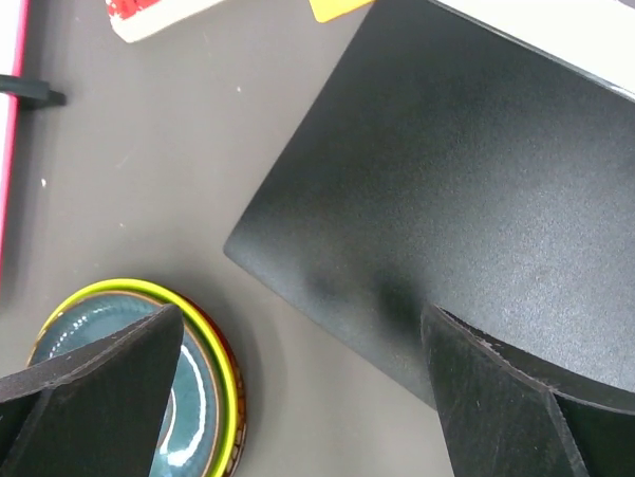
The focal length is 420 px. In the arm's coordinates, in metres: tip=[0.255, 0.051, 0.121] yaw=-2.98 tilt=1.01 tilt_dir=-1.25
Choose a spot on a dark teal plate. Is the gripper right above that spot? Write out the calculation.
Dark teal plate: pixel (190, 427)
Spot straight below the gripper: (345, 311)
Offset right in the picture ~ -0.087 m
Offset up in the picture ~ -0.067 m
Picture right, in the arm's axes = (cos(yaw), sin(yaw)) = (cos(-2.98), sin(-2.98)) = (-0.987, -0.161)
Picture up, in the arm's axes = (-sin(yaw), cos(yaw)) = (0.161, -0.987)
Move = offset right * picture right + offset up * picture up = -0.087 * (-0.987, -0.161) + (-0.067) * (0.161, -0.987) = (0.075, 0.080) m
Goal = tip + move = (0.255, 0.051) + (0.075, 0.080) = (0.330, 0.131) m
Length of the move = sqrt(0.075**2 + 0.080**2) = 0.110 m
Lined up (within 0.02 m)? 0.110 >= 0.02, so no
